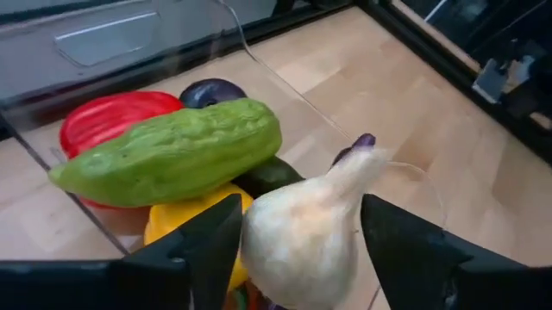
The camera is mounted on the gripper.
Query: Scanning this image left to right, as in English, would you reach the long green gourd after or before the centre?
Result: before
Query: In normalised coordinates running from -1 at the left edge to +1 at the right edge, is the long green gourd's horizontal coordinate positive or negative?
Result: negative
